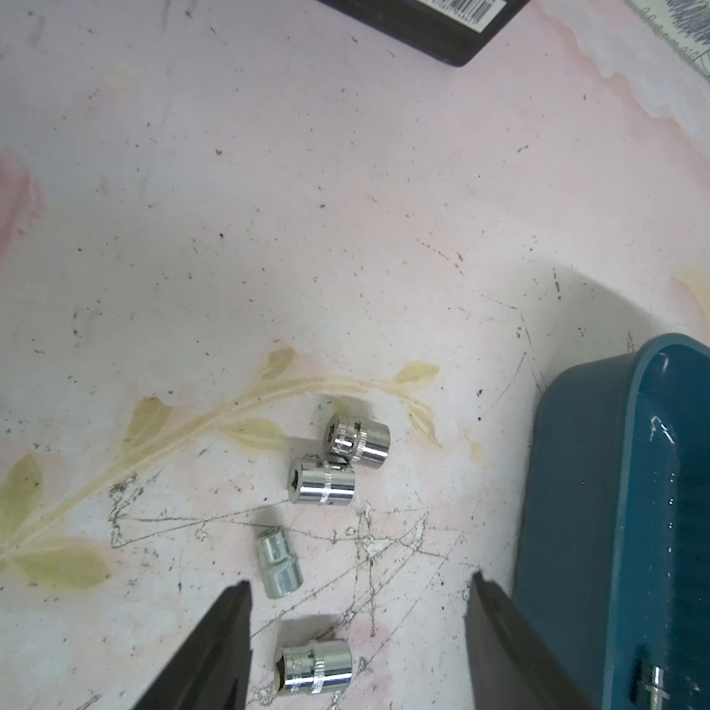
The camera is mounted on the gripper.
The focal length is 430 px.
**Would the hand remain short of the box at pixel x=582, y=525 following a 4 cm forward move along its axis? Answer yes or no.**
Yes

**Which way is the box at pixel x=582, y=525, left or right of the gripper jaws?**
Right

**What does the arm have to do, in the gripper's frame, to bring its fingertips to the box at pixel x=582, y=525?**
Right by 10.7 cm, down by 6.8 cm, forward by 8.9 cm

